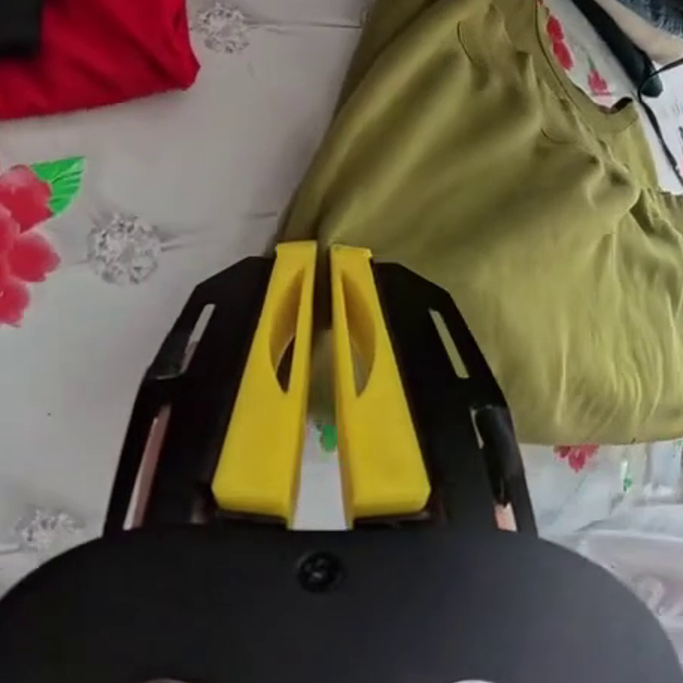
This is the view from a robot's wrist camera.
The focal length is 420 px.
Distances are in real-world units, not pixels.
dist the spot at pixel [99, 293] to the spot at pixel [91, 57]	10.3 cm
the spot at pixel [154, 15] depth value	12.7 cm
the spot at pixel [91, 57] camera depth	12.7 cm
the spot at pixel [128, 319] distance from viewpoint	17.4 cm
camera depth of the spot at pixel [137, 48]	13.1 cm
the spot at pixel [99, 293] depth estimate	16.6 cm
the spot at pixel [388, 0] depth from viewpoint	22.0 cm
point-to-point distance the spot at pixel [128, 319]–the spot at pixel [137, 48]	11.9 cm
